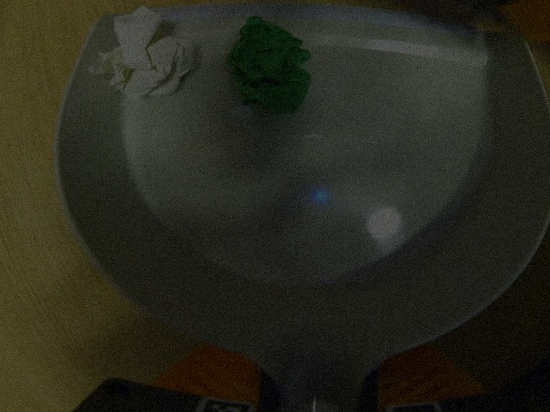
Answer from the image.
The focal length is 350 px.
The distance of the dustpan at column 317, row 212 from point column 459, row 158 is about 80 mm.
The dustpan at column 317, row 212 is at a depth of 163 mm.
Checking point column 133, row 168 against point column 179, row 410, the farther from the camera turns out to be point column 133, row 168.
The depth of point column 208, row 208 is 164 mm.
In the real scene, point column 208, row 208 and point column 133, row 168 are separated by 45 mm, point to point.
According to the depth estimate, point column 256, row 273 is 162 mm from the camera.
